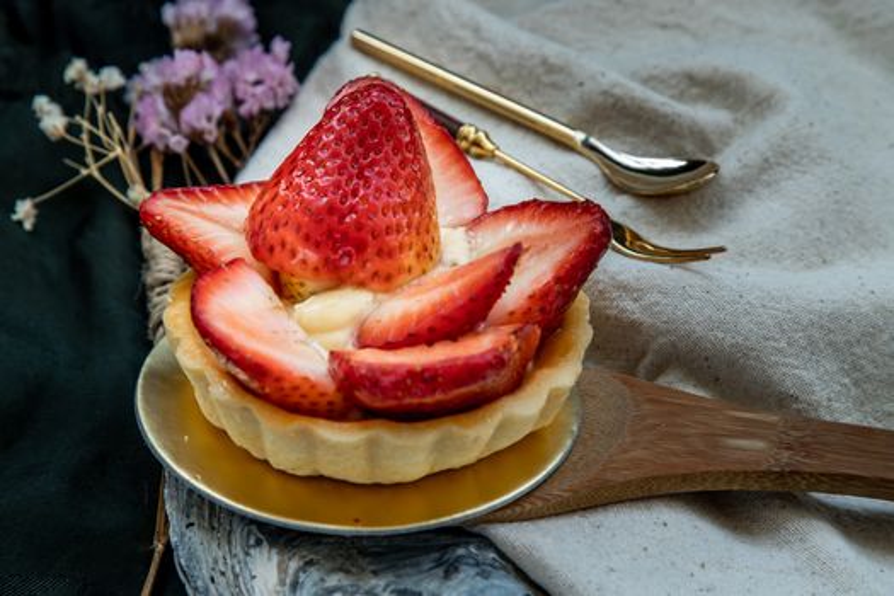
In the real world, how wide is the red strawberry near (351,200)?
=> 34 mm
Width of the strawberry tart greater than 32 mm? Write 1 for yes and 0 for no.
=> 1
Which one's nearer, the red strawberry near (351,200) or the gold fork?
=> the red strawberry
Is it the gold spoon near (552,128) or the strawberry tart that's closer to the camera?
=> the strawberry tart
